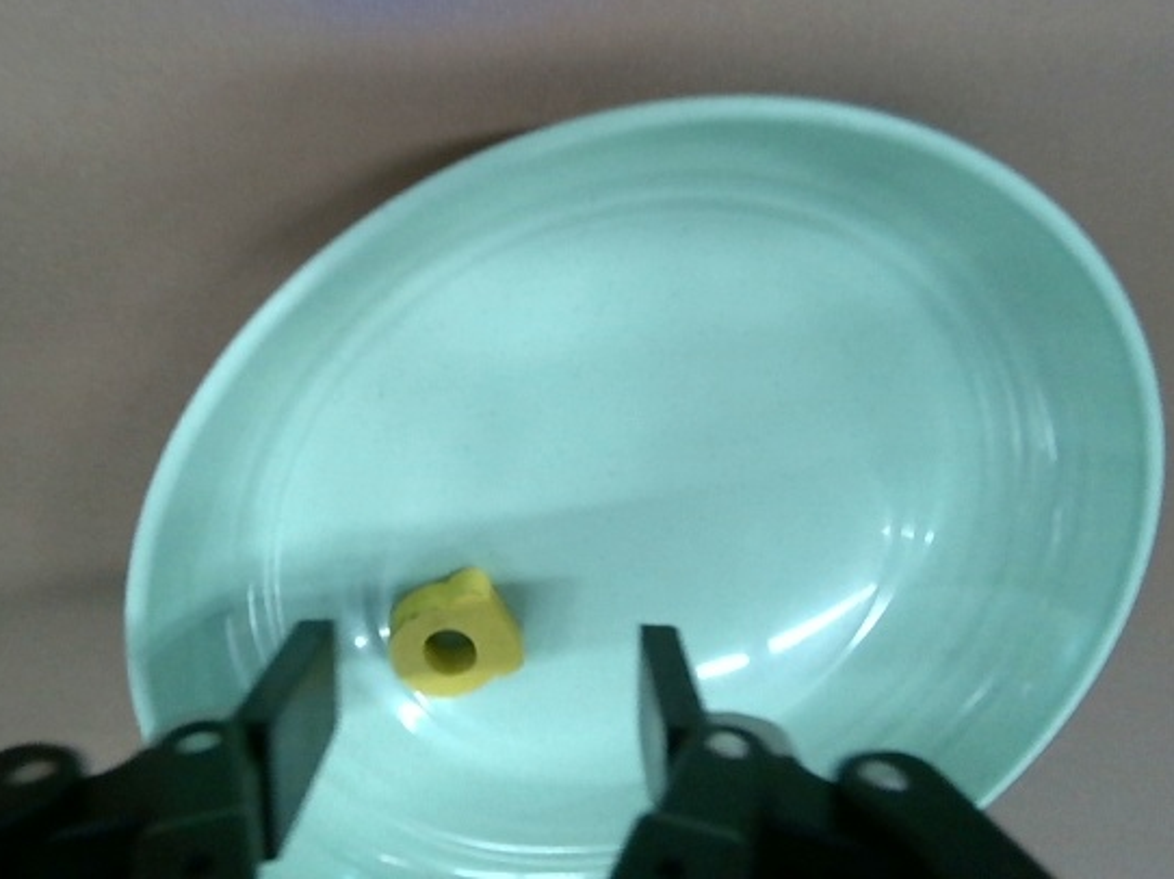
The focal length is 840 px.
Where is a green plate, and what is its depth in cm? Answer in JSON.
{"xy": [824, 382], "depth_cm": 16.4}
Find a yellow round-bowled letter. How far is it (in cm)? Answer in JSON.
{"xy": [455, 633], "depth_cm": 17.3}
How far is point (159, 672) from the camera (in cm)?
14.6
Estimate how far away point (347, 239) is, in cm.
12.1
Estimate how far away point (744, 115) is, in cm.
12.0
